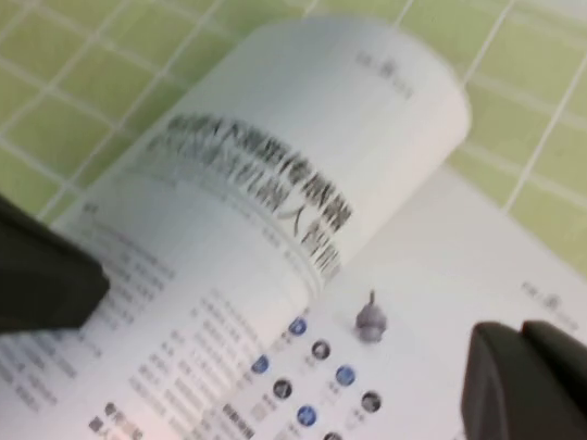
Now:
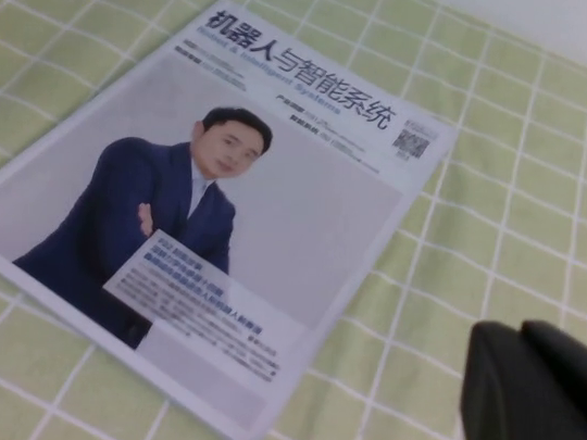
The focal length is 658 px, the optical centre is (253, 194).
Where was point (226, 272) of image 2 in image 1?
out of view
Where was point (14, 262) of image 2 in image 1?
out of view
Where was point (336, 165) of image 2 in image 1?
out of view
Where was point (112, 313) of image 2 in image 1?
out of view
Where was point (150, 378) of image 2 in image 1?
out of view
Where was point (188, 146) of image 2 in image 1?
out of view
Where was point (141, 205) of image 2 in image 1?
out of view
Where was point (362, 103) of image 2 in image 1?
out of view
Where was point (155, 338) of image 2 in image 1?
out of view
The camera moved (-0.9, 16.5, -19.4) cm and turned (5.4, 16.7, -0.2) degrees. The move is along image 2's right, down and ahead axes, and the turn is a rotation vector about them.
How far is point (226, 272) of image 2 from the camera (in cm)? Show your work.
Same point in image 1: out of view, so can't triangulate
Estimated depth ≈ 38.8 cm
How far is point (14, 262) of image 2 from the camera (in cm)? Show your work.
Same point in image 1: out of view, so can't triangulate
Estimated depth ≈ 36.8 cm
